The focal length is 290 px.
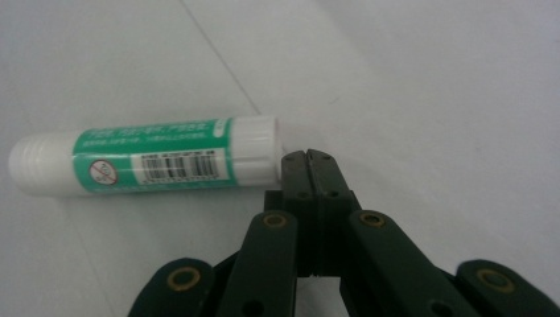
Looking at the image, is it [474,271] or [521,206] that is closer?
[474,271]

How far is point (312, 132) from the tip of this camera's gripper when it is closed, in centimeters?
1.8

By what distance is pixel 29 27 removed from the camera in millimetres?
146

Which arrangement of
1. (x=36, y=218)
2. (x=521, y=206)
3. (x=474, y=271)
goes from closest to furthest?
(x=474, y=271), (x=521, y=206), (x=36, y=218)

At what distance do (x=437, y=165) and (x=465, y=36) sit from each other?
0.056 m

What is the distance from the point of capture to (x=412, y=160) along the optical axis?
0.359 ft

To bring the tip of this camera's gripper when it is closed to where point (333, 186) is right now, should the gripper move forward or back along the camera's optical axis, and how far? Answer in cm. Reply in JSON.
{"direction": "back", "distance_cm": 3.4}

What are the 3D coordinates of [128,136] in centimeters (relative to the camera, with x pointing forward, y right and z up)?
(10.6, -5.6, 0.8)

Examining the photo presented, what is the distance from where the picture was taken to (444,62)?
115 millimetres

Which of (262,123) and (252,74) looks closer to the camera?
(262,123)

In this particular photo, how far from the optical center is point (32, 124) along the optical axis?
0.440 ft

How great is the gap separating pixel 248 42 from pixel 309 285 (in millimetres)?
103

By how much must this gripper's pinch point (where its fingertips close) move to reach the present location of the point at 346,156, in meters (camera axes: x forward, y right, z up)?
(0.000, 0.018, 0.007)

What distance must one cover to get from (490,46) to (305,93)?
0.076m

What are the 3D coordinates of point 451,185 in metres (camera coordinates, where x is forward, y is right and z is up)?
(0.106, 0.064, -0.010)

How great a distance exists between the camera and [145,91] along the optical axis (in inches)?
5.11

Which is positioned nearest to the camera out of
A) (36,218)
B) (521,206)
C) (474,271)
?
(474,271)

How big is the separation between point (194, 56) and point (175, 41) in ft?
0.043

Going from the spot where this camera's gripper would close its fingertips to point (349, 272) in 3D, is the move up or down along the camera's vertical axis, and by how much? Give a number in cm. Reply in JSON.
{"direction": "down", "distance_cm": 2.2}

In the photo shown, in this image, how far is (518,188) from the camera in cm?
10.3

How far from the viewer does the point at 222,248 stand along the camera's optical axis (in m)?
0.112

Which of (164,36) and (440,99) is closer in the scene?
(440,99)

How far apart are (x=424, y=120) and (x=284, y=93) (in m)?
0.057

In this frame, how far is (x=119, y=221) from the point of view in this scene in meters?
0.119

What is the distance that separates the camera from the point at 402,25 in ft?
0.396

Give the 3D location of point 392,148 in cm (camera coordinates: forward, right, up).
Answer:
(11.1, 4.4, 0.4)

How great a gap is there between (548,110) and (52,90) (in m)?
0.212
